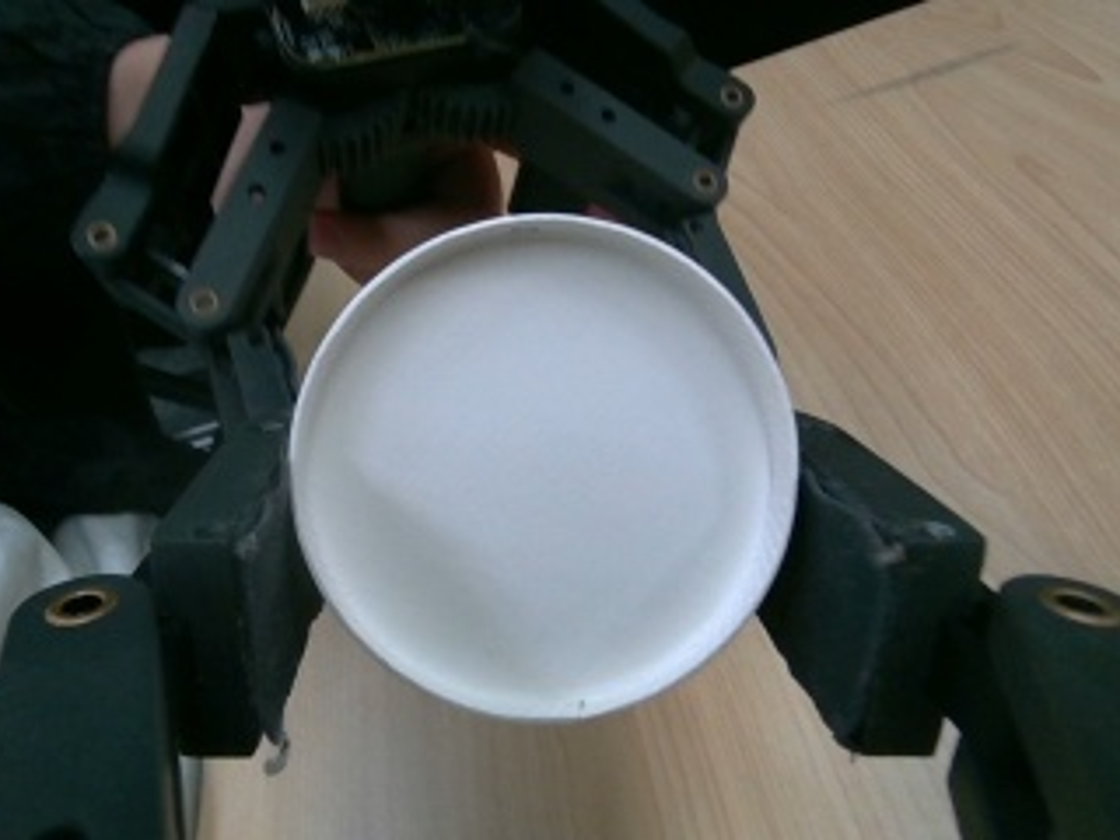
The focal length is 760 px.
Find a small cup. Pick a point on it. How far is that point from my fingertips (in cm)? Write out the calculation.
Where the fingertips would meet: pixel (527, 463), depth: about 11.2 cm
Small cup: pixel (544, 446), depth: about 8.5 cm
Ahead = object depth - fingertip depth = 8.5 - 11.2 = -2.7 cm
Right of the fingertips: about 0.0 cm
Down from the fingertips: about -0.4 cm
Total distance = sqrt(ahead^2 + right^2 + down^2) = sqrt((-2.7)^2 + 0.0^2 + (-0.4)^2) = 2.7 cm
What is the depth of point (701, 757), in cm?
19.7
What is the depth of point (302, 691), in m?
0.247
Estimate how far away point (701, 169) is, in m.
0.157
